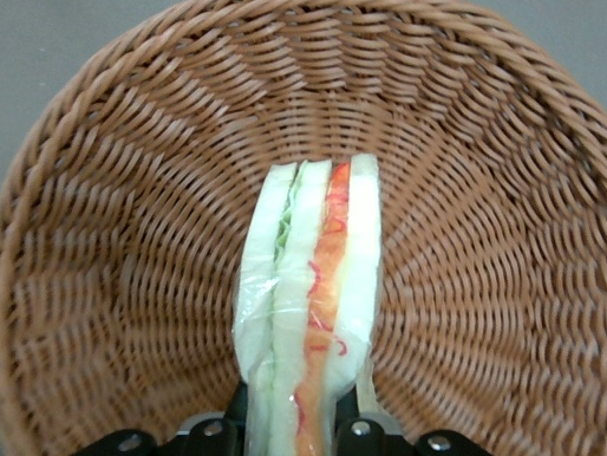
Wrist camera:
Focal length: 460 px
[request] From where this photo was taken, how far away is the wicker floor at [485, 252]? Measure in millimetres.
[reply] ~232 millimetres
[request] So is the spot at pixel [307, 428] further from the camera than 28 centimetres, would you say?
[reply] No
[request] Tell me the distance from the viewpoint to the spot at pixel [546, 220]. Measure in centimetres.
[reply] ~22.1 centimetres
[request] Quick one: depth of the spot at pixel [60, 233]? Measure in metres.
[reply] ~0.216 metres
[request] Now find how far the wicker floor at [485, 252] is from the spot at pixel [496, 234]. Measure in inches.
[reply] ~0.4 inches
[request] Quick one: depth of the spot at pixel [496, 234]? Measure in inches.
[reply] ~9.1 inches
